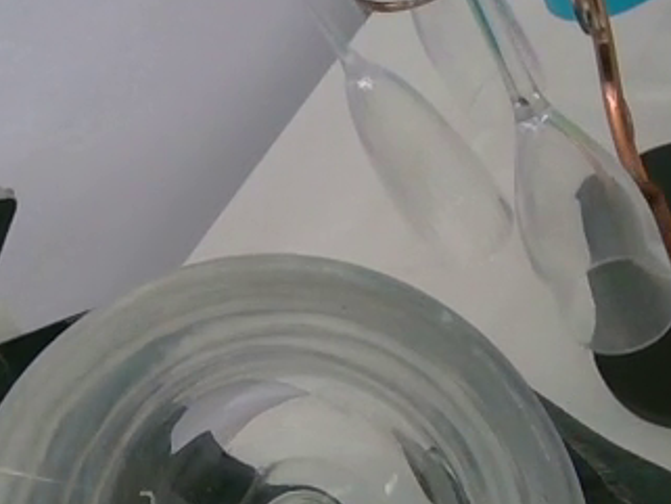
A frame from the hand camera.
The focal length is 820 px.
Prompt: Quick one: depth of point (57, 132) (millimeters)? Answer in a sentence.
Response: Point (57, 132) is at a depth of 822 mm.

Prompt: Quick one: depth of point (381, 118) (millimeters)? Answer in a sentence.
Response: Point (381, 118) is at a depth of 394 mm.

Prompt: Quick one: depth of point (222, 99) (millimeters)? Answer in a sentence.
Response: Point (222, 99) is at a depth of 947 mm.

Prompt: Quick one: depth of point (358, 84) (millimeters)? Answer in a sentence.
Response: Point (358, 84) is at a depth of 389 mm.

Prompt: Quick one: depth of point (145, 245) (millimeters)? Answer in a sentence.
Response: Point (145, 245) is at a depth of 906 mm.

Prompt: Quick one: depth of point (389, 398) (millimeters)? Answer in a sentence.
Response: Point (389, 398) is at a depth of 89 mm.

